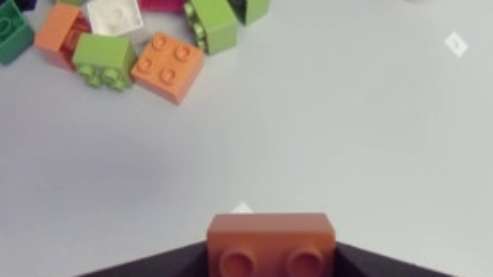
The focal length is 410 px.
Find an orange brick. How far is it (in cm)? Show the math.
Location: (168, 67)
Edge pixels: (154, 92), (182, 42)
Size in pixels = sqrt((182 - 154)**2 + (92 - 42)**2) = 57 px
True size ~ 3.3 cm
Distance = focal length * true size / size in pixels = 410 * 3.3 / 57 = 23.7 cm
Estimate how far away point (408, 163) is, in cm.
24.4
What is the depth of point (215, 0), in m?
0.224
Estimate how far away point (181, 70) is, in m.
0.224
